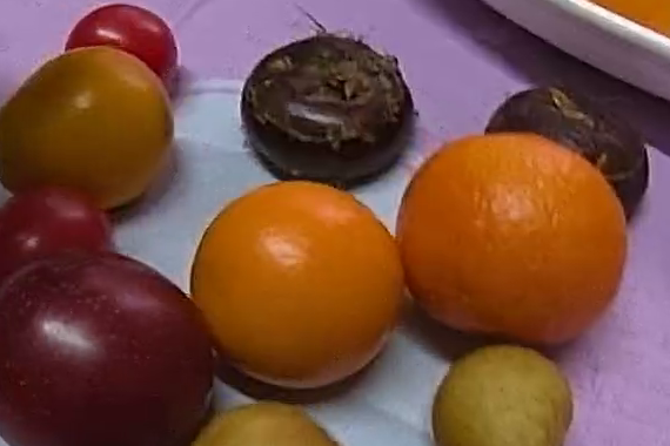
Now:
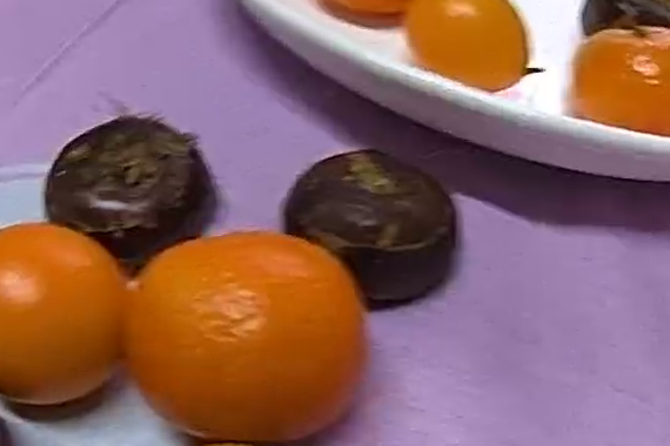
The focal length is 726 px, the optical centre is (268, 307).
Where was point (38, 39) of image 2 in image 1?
out of view
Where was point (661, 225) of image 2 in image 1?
out of view
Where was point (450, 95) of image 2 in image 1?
[637, 39]
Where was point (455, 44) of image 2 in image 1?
out of view
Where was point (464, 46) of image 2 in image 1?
out of view
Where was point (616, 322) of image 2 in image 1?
out of view
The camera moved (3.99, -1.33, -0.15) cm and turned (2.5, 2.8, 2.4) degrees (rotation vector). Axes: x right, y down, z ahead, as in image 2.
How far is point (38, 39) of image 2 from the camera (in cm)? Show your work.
In image 1: out of view, so can't triangulate
Depth by eye ≈ 23.2 cm
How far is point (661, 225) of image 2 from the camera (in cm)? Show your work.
In image 1: out of view, so can't triangulate
Depth by eye ≈ 18.5 cm
